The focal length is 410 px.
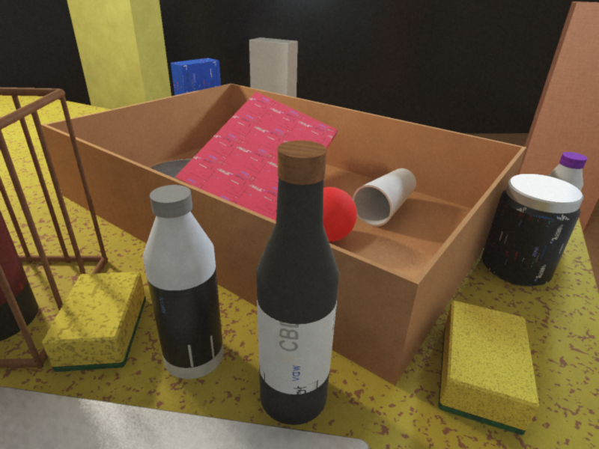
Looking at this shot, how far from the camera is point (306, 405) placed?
330 mm

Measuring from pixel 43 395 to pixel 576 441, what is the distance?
44.5 centimetres

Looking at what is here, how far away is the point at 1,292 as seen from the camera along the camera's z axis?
0.391 m

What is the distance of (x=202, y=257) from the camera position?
1.059ft

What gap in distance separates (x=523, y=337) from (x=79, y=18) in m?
1.737

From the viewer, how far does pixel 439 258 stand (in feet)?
1.145

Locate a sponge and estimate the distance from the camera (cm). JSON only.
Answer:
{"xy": [96, 322], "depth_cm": 37.8}

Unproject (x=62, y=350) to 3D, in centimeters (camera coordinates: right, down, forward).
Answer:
(-21.2, 11.3, 36.4)

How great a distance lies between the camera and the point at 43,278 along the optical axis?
0.492 meters

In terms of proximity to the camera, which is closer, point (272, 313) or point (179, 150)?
point (272, 313)

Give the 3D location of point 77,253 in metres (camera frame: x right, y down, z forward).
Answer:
(-0.244, 0.032, 0.447)

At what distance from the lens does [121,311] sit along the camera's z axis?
15.41 inches

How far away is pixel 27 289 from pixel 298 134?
45.3 cm

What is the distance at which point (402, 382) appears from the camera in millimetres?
380

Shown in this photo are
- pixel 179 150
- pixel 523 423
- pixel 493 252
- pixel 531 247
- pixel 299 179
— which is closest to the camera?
pixel 299 179

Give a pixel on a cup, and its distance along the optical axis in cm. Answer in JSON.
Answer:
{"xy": [376, 202], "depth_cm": 65.5}

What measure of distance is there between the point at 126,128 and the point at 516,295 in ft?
2.184

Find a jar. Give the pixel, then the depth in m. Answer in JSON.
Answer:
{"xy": [531, 229], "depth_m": 0.465}

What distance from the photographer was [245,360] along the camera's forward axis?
1.299 feet

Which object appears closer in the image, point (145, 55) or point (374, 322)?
point (374, 322)
